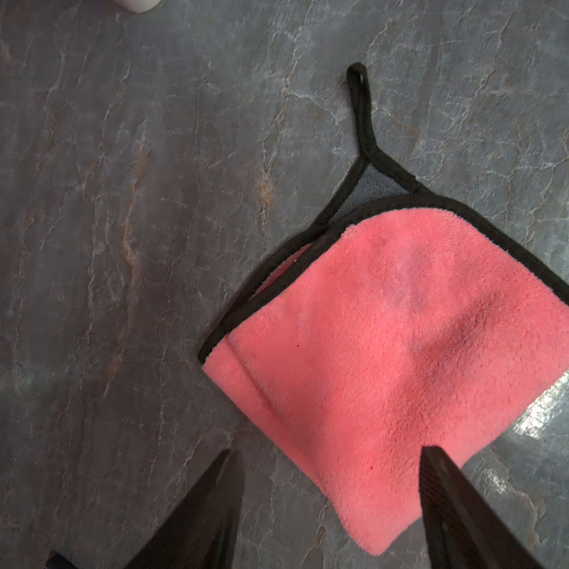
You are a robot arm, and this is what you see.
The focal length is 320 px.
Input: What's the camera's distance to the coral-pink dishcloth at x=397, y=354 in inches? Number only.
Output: 7
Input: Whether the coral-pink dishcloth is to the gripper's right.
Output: Yes.
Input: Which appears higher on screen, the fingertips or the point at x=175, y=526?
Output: The fingertips.
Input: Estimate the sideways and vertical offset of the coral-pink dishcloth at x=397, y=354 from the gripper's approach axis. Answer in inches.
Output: 1 right, 1 down
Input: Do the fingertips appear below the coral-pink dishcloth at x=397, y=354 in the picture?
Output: Yes.
